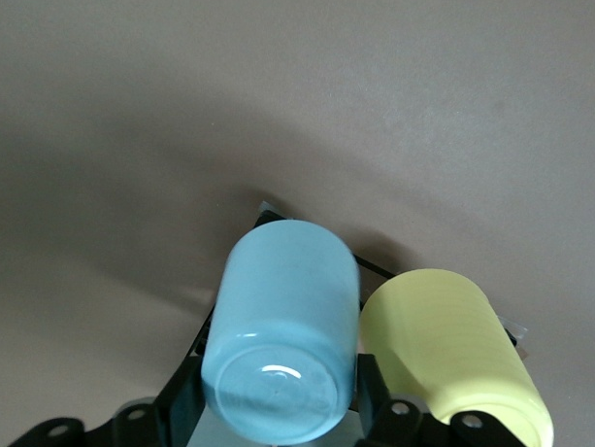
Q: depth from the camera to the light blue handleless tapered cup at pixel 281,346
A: Approximately 12.9 centimeters
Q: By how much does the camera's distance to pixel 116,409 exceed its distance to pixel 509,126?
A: Approximately 7.0 centimeters
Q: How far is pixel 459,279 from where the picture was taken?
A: Approximately 20.1 centimeters
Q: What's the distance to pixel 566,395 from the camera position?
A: Approximately 31.9 centimeters
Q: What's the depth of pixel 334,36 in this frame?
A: Approximately 25.1 centimeters
